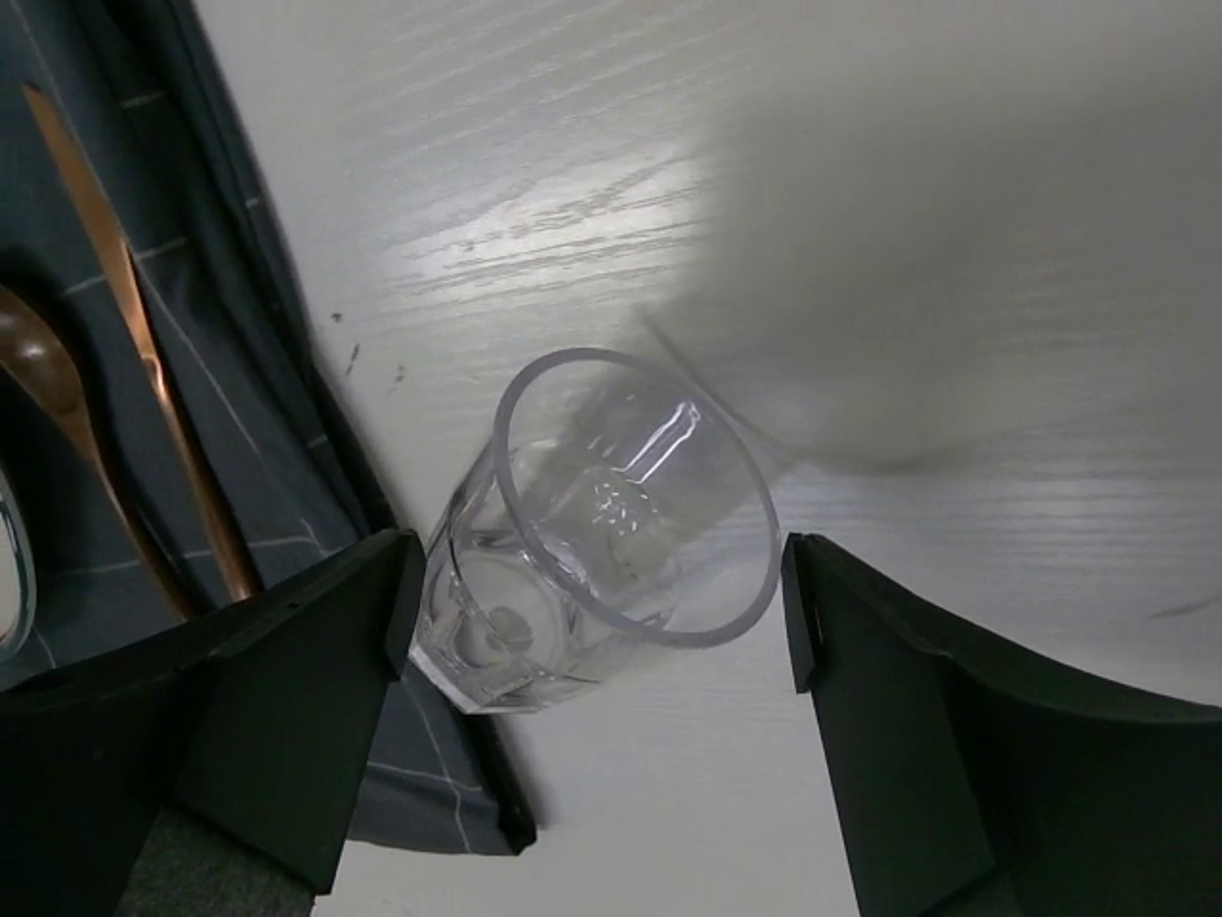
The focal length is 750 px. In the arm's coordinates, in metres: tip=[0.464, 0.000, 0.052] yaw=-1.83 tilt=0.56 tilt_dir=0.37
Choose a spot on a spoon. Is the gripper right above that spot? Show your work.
Spoon: at (35, 358)
Where the gripper would land: (645, 489)
Error right in the image ≈ -0.187 m
Error up in the image ≈ 0.015 m
Image right, in the arm's axes = (cos(yaw), sin(yaw)) = (cos(-1.83), sin(-1.83)) = (-0.256, -0.967)
Image up, in the arm's axes = (-sin(yaw), cos(yaw)) = (0.967, -0.256)
Move = error right × image right + error up × image up = -0.187 × (-0.256, -0.967) + 0.015 × (0.967, -0.256) = (0.062, 0.177) m
Target = tip + move = (0.464, 0.000) + (0.062, 0.177) = (0.526, 0.177) m
Length of the move = √(0.062² + 0.177²) = 0.188 m
Lined up (within 0.02 m)? 0.188 ≥ 0.02, so no
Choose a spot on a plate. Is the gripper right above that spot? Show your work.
Plate: at (20, 593)
Where the gripper would land: (645, 489)
Error right in the image ≈ -0.225 m
Error up in the image ≈ -0.073 m
Image right, in the arm's axes = (cos(yaw), sin(yaw)) = (cos(-1.83), sin(-1.83)) = (-0.256, -0.967)
Image up, in the arm's axes = (-sin(yaw), cos(yaw)) = (0.967, -0.256)
Move = error right × image right + error up × image up = -0.225 × (-0.256, -0.967) + (-0.073) × (0.967, -0.256) = (-0.013, 0.236) m
Target = tip + move = (0.464, 0.000) + (-0.013, 0.236) = (0.451, 0.236) m
Length of the move = √((-0.013)² + 0.236²) = 0.236 m
Lined up (within 0.02 m)? 0.236 ≥ 0.02, so no
